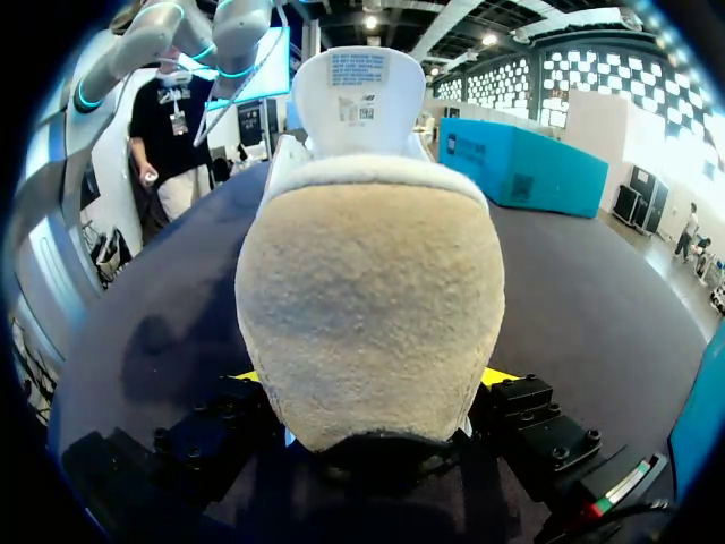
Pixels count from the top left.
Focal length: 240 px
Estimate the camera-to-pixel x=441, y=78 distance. 194.1 inches
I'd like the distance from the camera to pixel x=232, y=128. 125.0 inches
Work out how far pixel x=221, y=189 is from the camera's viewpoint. 19.5 inches
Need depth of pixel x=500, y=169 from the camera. 13.0 inches
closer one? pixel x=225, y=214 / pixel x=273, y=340 Pixel x=273, y=340
